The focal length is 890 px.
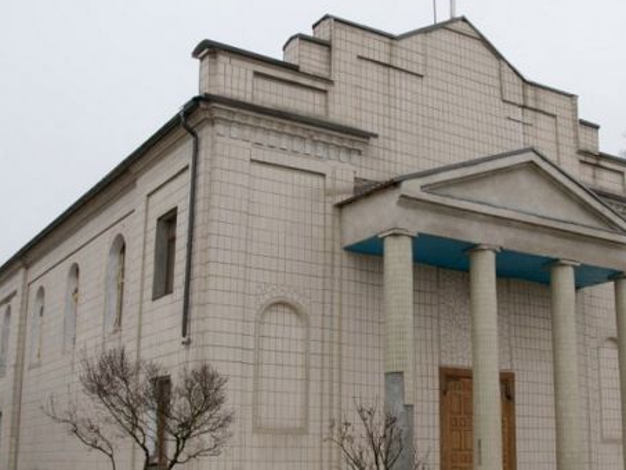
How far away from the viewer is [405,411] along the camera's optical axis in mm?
15246

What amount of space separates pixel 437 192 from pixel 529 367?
18.2ft

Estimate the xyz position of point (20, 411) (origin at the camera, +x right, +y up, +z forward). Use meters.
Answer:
(-9.23, -5.55, 28.80)

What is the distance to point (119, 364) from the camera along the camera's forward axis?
1488cm

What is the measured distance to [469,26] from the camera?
20.7 meters

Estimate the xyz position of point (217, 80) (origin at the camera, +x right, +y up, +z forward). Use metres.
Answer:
(-1.80, 2.92, 16.81)

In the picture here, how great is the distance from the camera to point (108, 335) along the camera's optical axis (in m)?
21.2

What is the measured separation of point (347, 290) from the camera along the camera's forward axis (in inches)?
680

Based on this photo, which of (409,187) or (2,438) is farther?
(2,438)

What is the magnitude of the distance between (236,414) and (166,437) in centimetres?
178

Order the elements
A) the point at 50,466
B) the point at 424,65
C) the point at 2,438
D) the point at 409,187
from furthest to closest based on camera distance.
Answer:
the point at 2,438
the point at 50,466
the point at 424,65
the point at 409,187

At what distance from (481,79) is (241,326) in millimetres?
8796

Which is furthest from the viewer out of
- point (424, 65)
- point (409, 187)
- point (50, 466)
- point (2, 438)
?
point (2, 438)

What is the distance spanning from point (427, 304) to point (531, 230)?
8.74 feet

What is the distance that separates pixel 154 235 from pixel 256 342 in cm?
422

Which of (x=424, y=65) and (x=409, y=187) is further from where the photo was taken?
(x=424, y=65)

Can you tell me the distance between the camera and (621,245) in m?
18.9

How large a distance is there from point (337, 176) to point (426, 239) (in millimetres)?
2306

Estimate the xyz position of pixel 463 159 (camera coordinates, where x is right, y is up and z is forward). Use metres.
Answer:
(3.39, 1.70, 19.73)

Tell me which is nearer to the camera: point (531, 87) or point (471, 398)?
point (471, 398)

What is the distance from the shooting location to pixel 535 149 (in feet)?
58.8

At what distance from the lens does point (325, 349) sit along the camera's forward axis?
16.8 m

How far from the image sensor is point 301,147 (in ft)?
57.2
